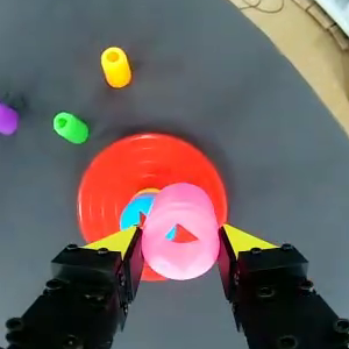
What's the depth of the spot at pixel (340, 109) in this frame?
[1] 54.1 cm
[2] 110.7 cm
2
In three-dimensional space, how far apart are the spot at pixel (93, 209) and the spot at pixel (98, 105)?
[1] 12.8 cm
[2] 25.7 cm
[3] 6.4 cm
1
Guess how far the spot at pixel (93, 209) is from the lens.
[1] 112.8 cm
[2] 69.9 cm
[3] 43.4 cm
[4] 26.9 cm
4
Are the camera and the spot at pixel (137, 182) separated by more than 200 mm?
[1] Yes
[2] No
1
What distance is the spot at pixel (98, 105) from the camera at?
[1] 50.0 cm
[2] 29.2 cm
2
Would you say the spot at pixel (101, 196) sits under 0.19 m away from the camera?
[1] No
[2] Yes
1
